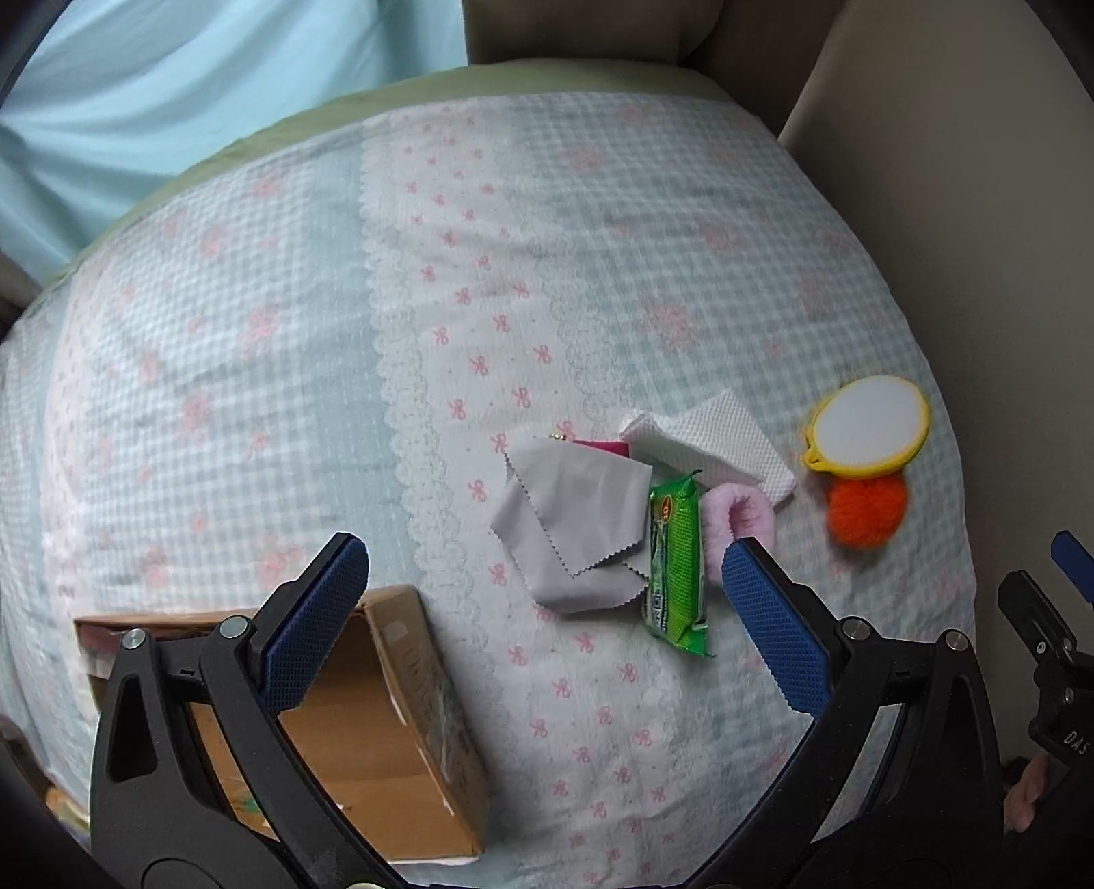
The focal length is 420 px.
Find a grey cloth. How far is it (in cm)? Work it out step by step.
Pixel: (571, 520)
Endpoints: (491, 524), (646, 528)
Size in pixels = sqrt((646 - 491)^2 + (528 - 524)^2) = 155 px
Physical size ≈ 9.7 cm
Depth = focal length * physical size / size in pixels = 420 * 9.7 / 155 = 26.3 cm
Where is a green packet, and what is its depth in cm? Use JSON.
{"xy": [674, 606], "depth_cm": 21.7}
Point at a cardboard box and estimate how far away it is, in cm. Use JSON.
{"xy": [377, 727], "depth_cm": 23.0}
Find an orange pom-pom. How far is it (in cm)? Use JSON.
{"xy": [863, 511], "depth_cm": 24.2}
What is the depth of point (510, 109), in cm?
40.0
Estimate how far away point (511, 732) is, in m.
0.241
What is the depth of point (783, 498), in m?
0.296
